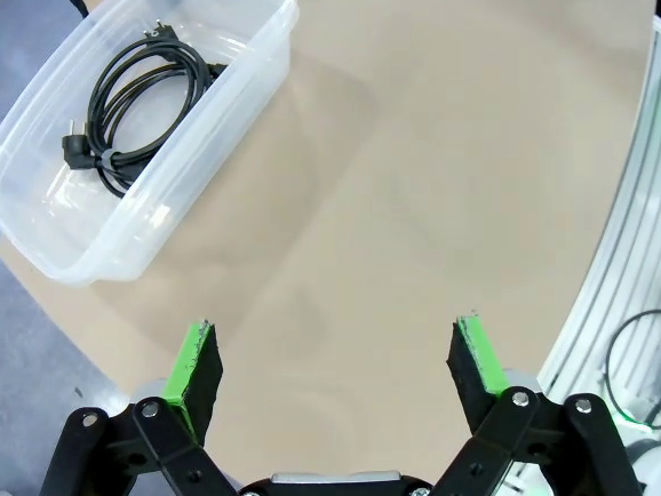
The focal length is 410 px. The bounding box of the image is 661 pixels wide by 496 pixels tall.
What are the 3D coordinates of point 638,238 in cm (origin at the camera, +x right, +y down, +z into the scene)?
(47.6, -1.7, 51.6)

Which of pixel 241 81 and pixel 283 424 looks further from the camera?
pixel 283 424

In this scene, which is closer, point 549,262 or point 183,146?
point 183,146

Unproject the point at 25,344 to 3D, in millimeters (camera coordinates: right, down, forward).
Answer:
(-1186, 368, 1272)

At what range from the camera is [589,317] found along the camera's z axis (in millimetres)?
495

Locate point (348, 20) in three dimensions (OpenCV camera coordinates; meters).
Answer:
(0.021, -0.278, 0.453)

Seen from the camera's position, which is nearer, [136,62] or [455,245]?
[455,245]

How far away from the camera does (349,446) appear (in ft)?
1.125

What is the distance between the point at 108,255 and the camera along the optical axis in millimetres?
288

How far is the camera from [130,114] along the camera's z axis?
417 mm

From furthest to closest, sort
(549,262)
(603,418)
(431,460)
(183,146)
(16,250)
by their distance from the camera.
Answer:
(16,250)
(549,262)
(431,460)
(183,146)
(603,418)

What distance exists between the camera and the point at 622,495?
6.0 centimetres

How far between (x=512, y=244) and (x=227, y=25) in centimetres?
39.3

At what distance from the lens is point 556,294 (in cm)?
36.4

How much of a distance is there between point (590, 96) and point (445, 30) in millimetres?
198

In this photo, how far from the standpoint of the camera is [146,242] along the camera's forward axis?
35.3 cm

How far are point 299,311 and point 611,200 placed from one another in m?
0.357

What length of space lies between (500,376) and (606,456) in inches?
1.57

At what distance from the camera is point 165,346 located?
1.218ft

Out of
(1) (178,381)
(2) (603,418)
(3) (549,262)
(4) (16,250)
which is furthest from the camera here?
(4) (16,250)

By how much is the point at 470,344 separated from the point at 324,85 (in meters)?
0.376

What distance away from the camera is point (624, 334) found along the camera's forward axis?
0.485m

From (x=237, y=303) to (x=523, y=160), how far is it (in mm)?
325
